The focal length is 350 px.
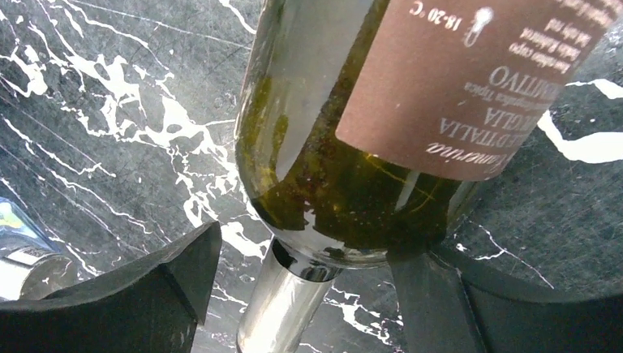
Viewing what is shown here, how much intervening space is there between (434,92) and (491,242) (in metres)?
0.109

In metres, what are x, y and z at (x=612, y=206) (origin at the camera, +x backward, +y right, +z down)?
(-0.131, 0.113, 0.011)

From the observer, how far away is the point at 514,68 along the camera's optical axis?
2.48 inches

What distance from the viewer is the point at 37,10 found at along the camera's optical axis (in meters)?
0.162

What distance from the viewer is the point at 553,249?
0.144 metres

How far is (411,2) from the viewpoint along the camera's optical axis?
0.062 metres

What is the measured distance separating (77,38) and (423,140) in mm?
170

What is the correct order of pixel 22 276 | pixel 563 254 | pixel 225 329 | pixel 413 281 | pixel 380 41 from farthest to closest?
pixel 225 329
pixel 22 276
pixel 563 254
pixel 413 281
pixel 380 41

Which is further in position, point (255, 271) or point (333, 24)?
point (255, 271)

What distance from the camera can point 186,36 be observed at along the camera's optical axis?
14.8cm

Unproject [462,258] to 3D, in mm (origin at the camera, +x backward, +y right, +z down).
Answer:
(-100, 43, 24)

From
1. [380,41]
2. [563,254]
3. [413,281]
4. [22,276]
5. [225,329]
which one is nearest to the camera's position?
[380,41]

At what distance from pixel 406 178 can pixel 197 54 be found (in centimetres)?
11.3

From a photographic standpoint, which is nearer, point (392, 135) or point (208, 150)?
point (392, 135)

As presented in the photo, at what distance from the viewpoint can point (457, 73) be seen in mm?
64

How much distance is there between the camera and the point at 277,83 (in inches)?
3.28

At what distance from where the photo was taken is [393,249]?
9.5 cm

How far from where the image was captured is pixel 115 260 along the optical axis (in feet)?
0.758

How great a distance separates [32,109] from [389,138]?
0.209 m

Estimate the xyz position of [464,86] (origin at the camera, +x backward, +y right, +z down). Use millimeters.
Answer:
(-65, 28, -17)

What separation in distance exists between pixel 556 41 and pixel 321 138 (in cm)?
4.7

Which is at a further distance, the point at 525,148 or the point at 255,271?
the point at 255,271
